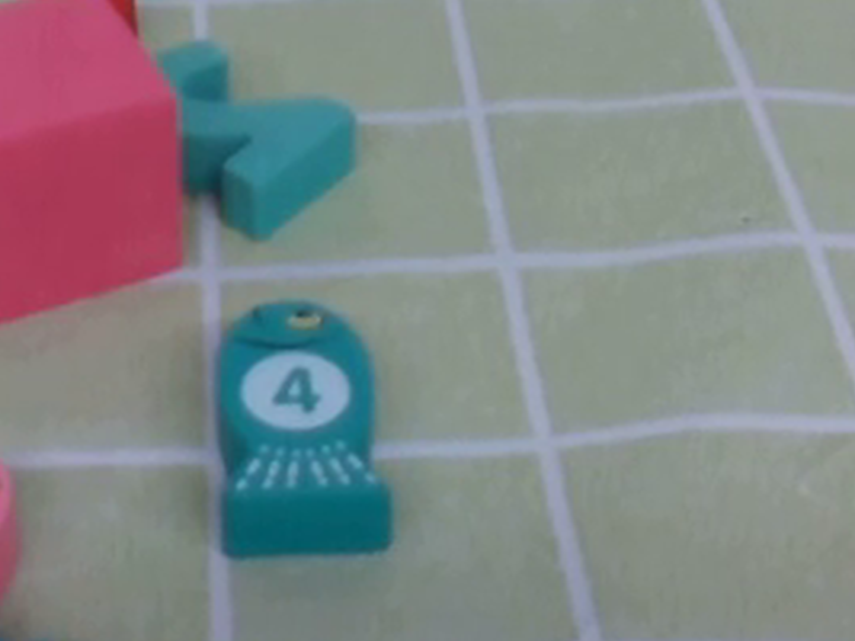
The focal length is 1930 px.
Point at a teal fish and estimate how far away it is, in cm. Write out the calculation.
Pixel: (296, 389)
Edges: (219, 431), (372, 425)
Size in pixels = √((372 − 219)² + (431 − 425)²) = 153 px
Physical size ≈ 2.2 cm
Distance = focal length × physical size ÷ size in pixels = 1930 × 2.2 ÷ 153 = 27.8 cm
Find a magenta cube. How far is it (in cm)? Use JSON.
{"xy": [33, 107], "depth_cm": 29.0}
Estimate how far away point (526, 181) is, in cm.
33.6
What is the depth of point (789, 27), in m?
0.372
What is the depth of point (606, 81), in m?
0.358
